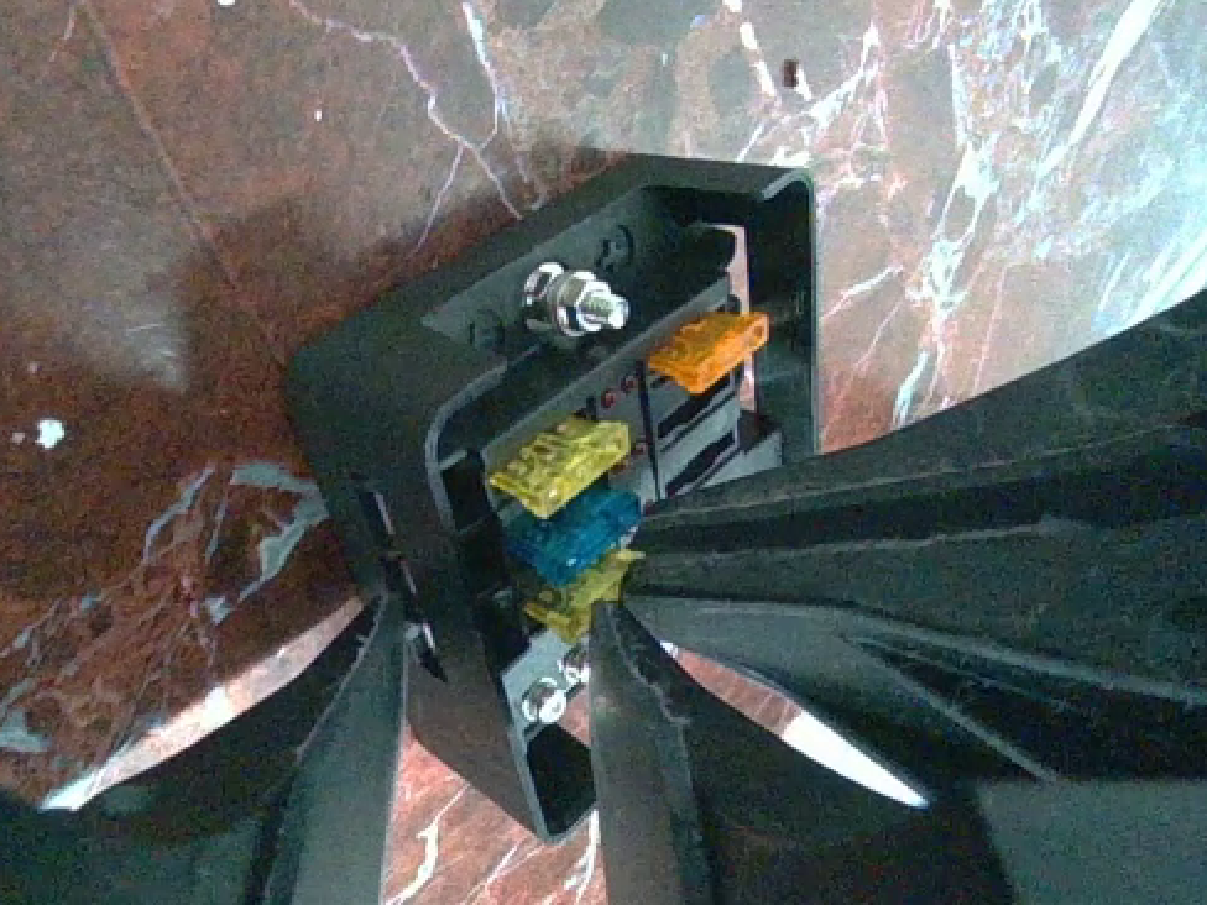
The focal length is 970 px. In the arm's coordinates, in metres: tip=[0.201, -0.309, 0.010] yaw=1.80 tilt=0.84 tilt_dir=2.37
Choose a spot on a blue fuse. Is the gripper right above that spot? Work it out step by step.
Blue fuse: at (560, 545)
Where the gripper would land: (459, 608)
Gap right in the image ≈ 0.006 m
Gap up in the image ≈ 0.015 m
Image right, in the arm's axes = (cos(yaw), sin(yaw)) = (cos(1.80), sin(1.80)) = (-0.227, 0.974)
Image up, in the arm's axes = (-sin(yaw), cos(yaw)) = (-0.974, -0.227)
Move = gap right × image right + gap up × image up = 0.006 × (-0.227, 0.974) + 0.015 × (-0.974, -0.227) = (-0.016, 0.002) m
Goal = tip + move = (0.201, -0.309) + (-0.016, 0.002) = (0.185, -0.307) m
Length of the move = √((-0.016)² + 0.002²) = 0.016 m
Lined up (within 0.02 m)? 0.016 < 0.02, so yes
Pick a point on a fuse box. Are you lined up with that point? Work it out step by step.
Fuse box: at (609, 359)
Where the gripper would land: (459, 608)
Gap right in the image ≈ 0.020 m
Gap up in the image ≈ 0.037 m
Image right, in the arm's axes = (cos(yaw), sin(yaw)) = (cos(1.80), sin(1.80)) = (-0.227, 0.974)
Image up, in the arm's axes = (-sin(yaw), cos(yaw)) = (-0.974, -0.227)
Move = gap right × image right + gap up × image up = 0.020 × (-0.227, 0.974) + 0.037 × (-0.974, -0.227) = (-0.041, 0.011) m
Goal = tip + move = (0.201, -0.309) + (-0.041, 0.011) = (0.160, -0.298) m
Length of the move = √((-0.041)² + 0.011²) = 0.042 m
Lined up (within 0.02 m)? 0.042 ≥ 0.02, so no
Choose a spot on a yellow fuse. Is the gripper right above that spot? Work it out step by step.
Yellow fuse: at (565, 458)
Where the gripper would land: (459, 608)
Gap right in the image ≈ 0.007 m
Gap up in the image ≈ 0.028 m
Image right, in the arm's axes = (cos(yaw), sin(yaw)) = (cos(1.80), sin(1.80)) = (-0.227, 0.974)
Image up, in the arm's axes = (-sin(yaw), cos(yaw)) = (-0.974, -0.227)
Move = gap right × image right + gap up × image up = 0.007 × (-0.227, 0.974) + 0.028 × (-0.974, -0.227) = (-0.029, 0.000) m
Goal = tip + move = (0.201, -0.309) + (-0.029, 0.000) = (0.172, -0.309) m
Length of the move = √((-0.029)² + 0.000²) = 0.029 m
Lined up (within 0.02 m)? 0.029 ≥ 0.02, so no
